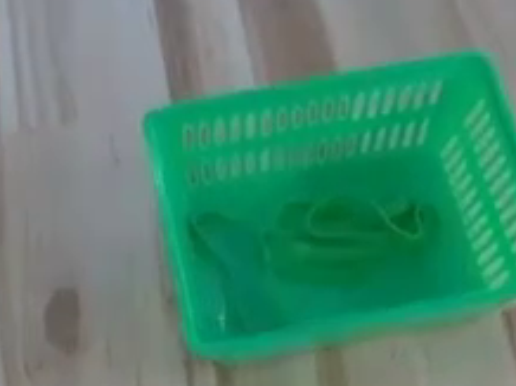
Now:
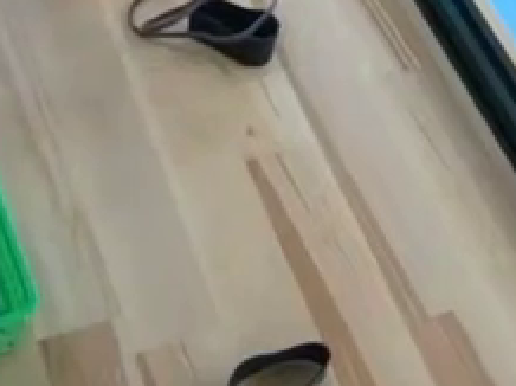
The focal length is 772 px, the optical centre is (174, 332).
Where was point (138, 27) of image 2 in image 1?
out of view
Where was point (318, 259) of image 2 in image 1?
out of view
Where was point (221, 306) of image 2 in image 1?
out of view
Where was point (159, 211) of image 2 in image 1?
out of view
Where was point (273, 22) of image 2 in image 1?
out of view
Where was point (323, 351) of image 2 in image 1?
out of view
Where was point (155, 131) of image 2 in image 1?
out of view
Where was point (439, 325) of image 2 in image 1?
out of view
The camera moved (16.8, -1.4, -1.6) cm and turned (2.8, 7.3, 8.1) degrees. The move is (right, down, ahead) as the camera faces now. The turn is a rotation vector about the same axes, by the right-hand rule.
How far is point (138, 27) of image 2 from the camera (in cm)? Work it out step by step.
Match in image 1: out of view, so can't triangulate
Depth ≈ 45.4 cm
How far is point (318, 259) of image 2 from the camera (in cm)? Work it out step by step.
Match in image 1: out of view, so can't triangulate
Depth ≈ 39.9 cm
